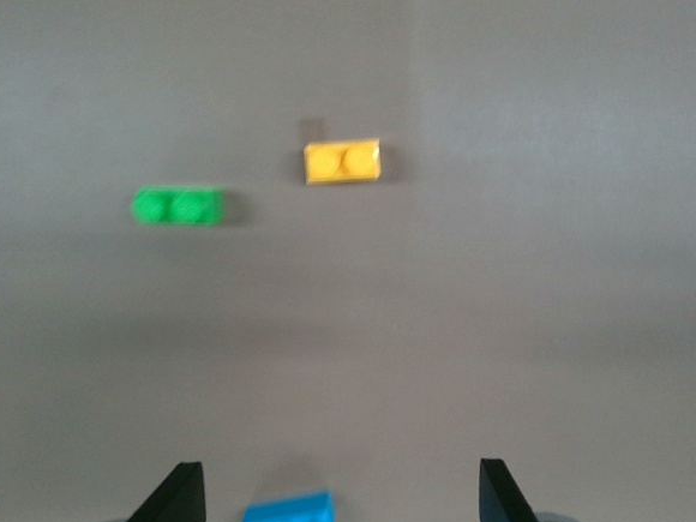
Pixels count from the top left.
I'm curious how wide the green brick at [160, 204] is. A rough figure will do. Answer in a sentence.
The green brick at [160, 204] is approximately 0.03 metres in width.
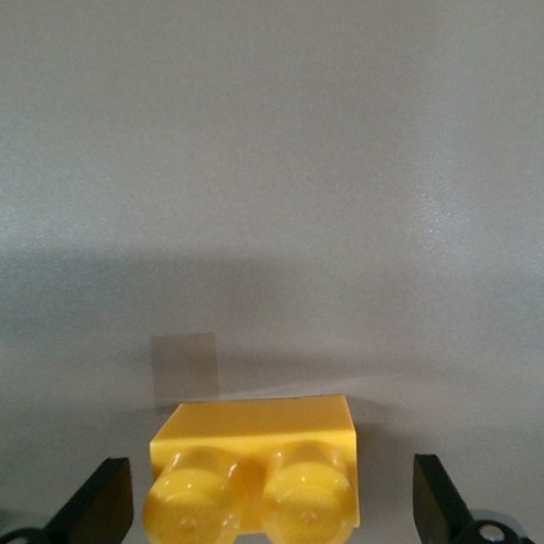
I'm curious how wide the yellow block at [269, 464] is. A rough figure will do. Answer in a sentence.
The yellow block at [269, 464] is approximately 0.06 metres in width.
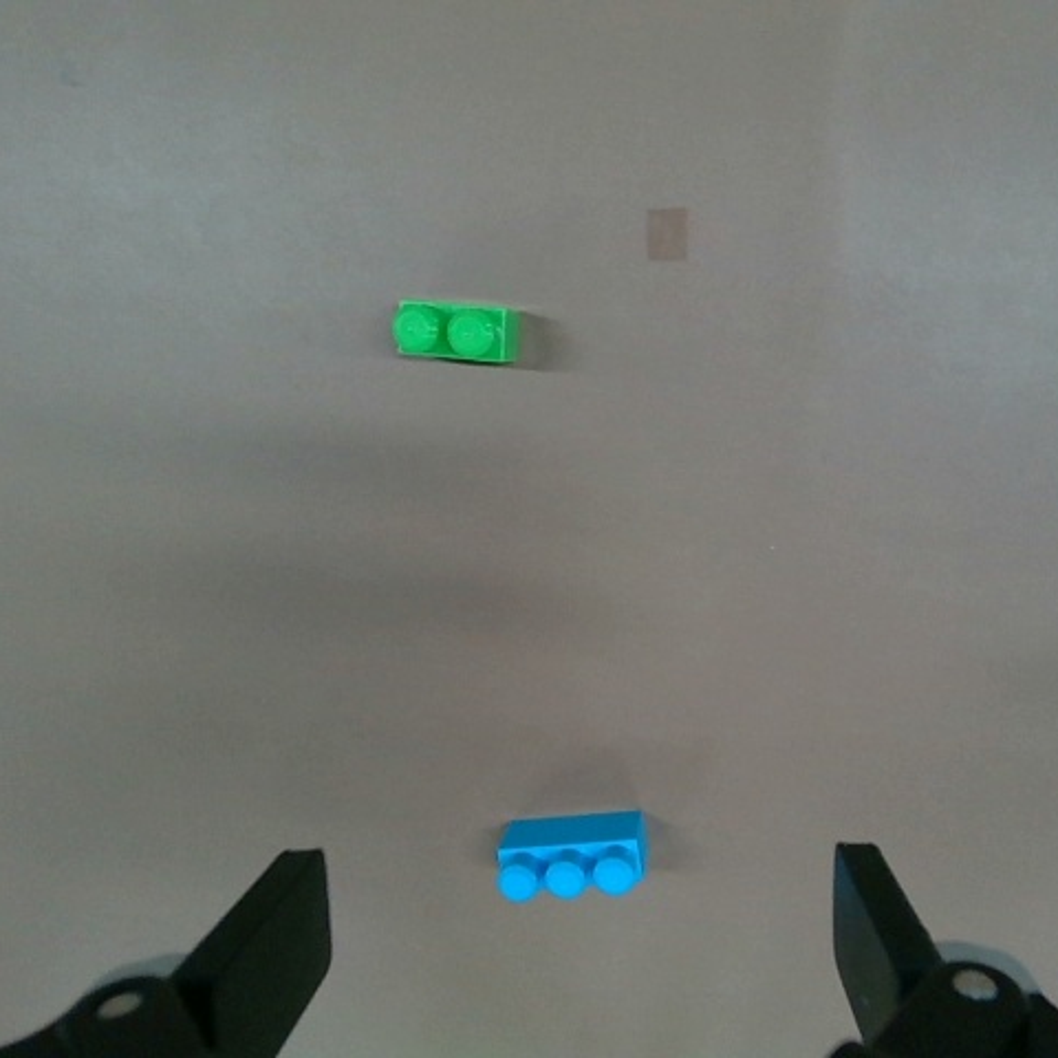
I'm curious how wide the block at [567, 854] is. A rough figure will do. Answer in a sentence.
The block at [567, 854] is approximately 0.06 metres in width.
